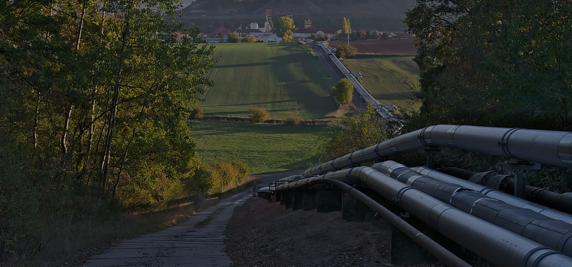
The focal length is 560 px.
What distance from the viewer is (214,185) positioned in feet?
150

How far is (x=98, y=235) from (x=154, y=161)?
9.93m

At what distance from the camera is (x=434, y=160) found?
11.1m

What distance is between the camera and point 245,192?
51.2 metres

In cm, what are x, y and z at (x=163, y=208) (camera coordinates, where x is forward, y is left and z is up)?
(2609, 570, -351)

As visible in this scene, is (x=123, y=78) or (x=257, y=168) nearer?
(x=123, y=78)

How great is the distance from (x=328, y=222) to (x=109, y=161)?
631 inches

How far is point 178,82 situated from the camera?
2052cm

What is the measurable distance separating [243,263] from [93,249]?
3.79m

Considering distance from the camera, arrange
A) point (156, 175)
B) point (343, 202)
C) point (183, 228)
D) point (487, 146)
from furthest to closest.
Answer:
point (156, 175), point (183, 228), point (343, 202), point (487, 146)

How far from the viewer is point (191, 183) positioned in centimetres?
3684

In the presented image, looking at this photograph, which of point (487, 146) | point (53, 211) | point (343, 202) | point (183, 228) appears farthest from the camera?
point (183, 228)

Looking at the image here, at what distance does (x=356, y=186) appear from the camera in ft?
31.6

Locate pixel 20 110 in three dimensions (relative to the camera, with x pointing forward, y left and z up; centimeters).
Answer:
(1673, 793, 68)

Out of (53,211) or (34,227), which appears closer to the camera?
(34,227)

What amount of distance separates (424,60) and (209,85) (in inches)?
509

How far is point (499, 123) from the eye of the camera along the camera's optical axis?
12953 millimetres

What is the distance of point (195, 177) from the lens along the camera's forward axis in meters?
37.8

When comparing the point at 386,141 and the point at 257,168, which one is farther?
the point at 257,168

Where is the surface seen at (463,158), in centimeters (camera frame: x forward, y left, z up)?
(1259, -398, -57)

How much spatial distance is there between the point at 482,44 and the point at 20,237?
16871mm

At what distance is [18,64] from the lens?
12883mm

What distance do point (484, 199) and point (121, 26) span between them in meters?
16.7
